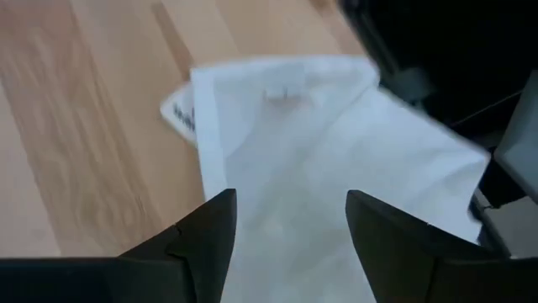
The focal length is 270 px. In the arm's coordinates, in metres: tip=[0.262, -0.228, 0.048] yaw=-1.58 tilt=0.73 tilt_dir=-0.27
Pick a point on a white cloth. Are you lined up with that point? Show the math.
White cloth: at (319, 168)
Where the gripper would land if lowered straight down: (272, 215)
Gap right in the image ≈ 0.025 m
Gap up in the image ≈ 0.025 m
Image right, in the arm's axes = (cos(yaw), sin(yaw)) = (cos(-1.58), sin(-1.58)) = (-0.009, -1.000)
Image up, in the arm's axes = (-sin(yaw), cos(yaw)) = (1.000, -0.009)
Move = gap right × image right + gap up × image up = 0.025 × (-0.009, -1.000) + 0.025 × (1.000, -0.009) = (0.025, -0.025) m
Goal = tip + move = (0.262, -0.228) + (0.025, -0.025) = (0.287, -0.253) m
Length of the move = √(0.025² + (-0.025)²) = 0.035 m
Lined up (within 0.02 m)? 0.035 ≥ 0.02, so no
